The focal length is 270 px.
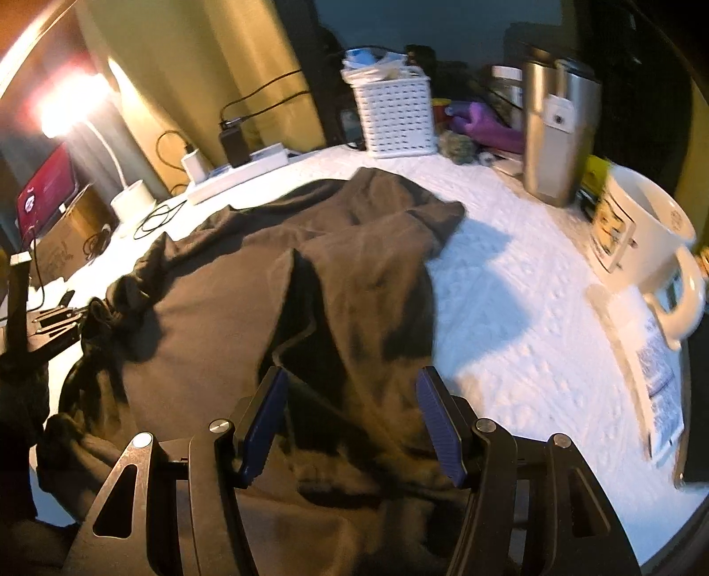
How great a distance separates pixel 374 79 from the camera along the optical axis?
10.00 inches

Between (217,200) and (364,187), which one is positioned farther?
(217,200)

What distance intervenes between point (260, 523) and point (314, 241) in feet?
0.67

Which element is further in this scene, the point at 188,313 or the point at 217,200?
the point at 217,200

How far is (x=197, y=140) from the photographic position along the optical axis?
0.37 meters

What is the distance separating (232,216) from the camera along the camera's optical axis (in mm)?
269

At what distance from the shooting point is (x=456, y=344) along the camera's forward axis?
0.526 ft

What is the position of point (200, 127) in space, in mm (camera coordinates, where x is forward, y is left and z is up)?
(354, 267, 308)

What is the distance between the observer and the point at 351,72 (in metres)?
0.26

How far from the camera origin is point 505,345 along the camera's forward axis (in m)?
0.15

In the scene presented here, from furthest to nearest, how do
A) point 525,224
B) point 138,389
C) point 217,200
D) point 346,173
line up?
1. point 217,200
2. point 346,173
3. point 525,224
4. point 138,389

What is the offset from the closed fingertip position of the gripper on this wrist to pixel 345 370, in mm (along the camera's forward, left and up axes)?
(25, 5, -3)

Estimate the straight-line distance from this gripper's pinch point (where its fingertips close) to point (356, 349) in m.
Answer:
0.03

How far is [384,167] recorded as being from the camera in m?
0.33

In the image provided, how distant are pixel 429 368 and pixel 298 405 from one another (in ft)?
0.23

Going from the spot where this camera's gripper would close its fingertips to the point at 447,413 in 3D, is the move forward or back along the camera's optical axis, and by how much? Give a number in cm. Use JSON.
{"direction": "back", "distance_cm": 5.0}

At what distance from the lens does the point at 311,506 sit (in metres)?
0.11

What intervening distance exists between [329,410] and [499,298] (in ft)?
0.44

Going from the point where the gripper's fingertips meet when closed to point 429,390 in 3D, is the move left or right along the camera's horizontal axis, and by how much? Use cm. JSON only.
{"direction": "right", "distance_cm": 2.8}

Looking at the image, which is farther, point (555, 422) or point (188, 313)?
point (188, 313)

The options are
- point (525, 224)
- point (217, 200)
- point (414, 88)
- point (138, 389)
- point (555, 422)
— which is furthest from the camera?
point (217, 200)

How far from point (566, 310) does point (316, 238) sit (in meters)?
0.21

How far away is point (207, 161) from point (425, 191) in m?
0.40

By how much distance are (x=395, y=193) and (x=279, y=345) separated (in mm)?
182

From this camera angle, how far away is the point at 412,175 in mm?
299

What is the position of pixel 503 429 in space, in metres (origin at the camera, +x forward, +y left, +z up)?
(0.069, -0.047, -0.039)

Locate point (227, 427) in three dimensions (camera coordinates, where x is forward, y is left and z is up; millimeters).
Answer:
(71, 38, -38)
